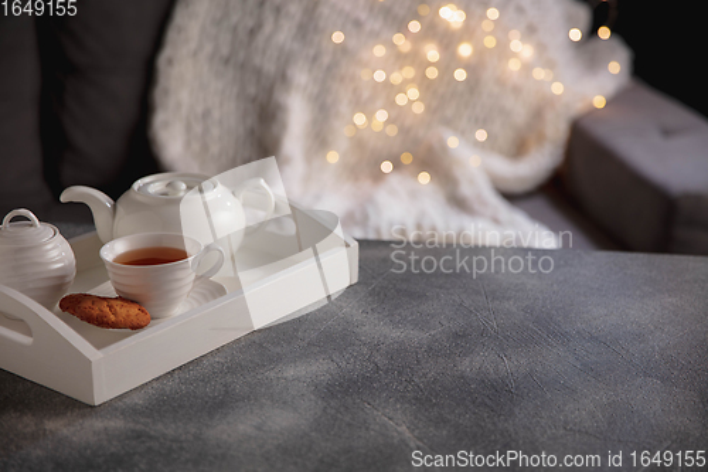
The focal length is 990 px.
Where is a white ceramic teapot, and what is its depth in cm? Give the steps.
Position in the image: (167, 204)
Edge pixels: (60, 199), (272, 201)
Size in the image = sqrt((272 - 60)**2 + (201 - 199)**2) = 212 px
Real size ~ 22.3 cm
Distance = focal length * real size / size in the image = 990 * 22.3 / 212 = 104.1 cm
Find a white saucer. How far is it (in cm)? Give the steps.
Position in the image: (191, 301)
Edge pixels: (89, 292), (225, 294)
Size in the image = sqrt((225 - 89)**2 + (294 - 292)**2) = 136 px
Real size ~ 13.8 cm
Distance = focal length * real size / size in the image = 990 * 13.8 / 136 = 100.5 cm
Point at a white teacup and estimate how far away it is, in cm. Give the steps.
Position in the image: (157, 275)
Edge pixels: (108, 271), (220, 268)
Size in the image = sqrt((220 - 108)**2 + (271 - 268)**2) = 112 px
Real size ~ 10.6 cm
Distance = focal length * real size / size in the image = 990 * 10.6 / 112 = 93.7 cm
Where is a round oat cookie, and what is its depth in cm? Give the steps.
Position in the image: (105, 311)
Edge pixels: (60, 302), (149, 319)
Size in the image = sqrt((149 - 60)**2 + (319 - 302)**2) = 91 px
Real size ~ 8.4 cm
Distance = focal length * real size / size in the image = 990 * 8.4 / 91 = 91.4 cm
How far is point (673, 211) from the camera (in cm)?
154.1
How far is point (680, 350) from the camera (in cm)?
99.5
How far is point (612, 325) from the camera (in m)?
1.037
